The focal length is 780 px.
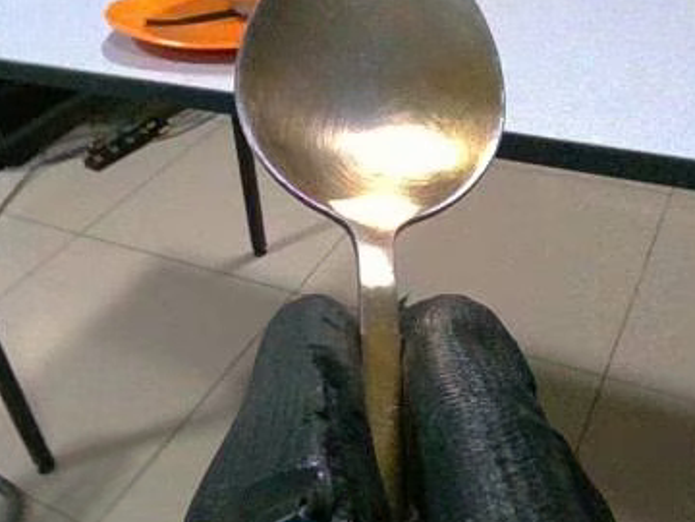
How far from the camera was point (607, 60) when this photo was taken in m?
0.427

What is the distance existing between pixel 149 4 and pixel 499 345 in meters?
0.537

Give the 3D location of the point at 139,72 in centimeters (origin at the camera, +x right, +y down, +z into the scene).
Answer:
(-12.9, -11.6, 48.1)

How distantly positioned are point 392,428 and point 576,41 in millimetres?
413

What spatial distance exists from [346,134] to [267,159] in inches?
0.51

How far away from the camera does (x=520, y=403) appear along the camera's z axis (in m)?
0.072

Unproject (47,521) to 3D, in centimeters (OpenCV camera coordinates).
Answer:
(-40.5, 35.0, 104.0)

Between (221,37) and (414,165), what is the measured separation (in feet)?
1.328

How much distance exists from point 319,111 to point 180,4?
1.586 feet

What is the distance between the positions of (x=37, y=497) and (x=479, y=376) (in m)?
1.139

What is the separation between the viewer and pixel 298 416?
6.8 centimetres

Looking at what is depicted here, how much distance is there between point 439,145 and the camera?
4.87 inches

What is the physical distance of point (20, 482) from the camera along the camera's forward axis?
1096mm

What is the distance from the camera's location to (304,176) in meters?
0.119

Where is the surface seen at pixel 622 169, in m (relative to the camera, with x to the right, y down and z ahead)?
(0.123, -0.041, 0.357)

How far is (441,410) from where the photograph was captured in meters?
0.073

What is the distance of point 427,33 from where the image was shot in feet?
0.421

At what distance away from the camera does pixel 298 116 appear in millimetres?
121
